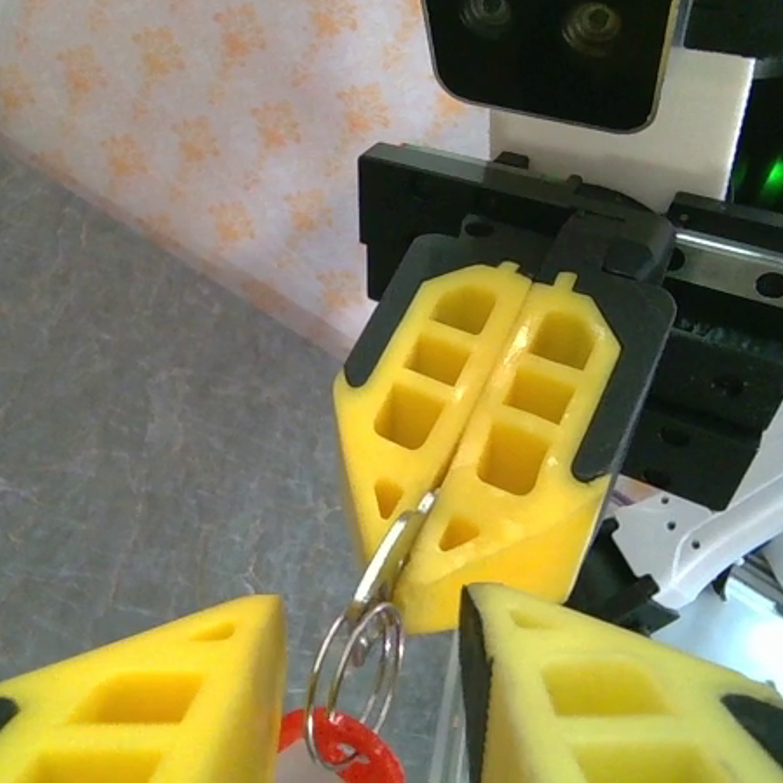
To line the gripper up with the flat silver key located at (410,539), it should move 0.5 centimeters right and 0.1 centimeters up.
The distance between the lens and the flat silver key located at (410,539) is 10.7 centimeters.
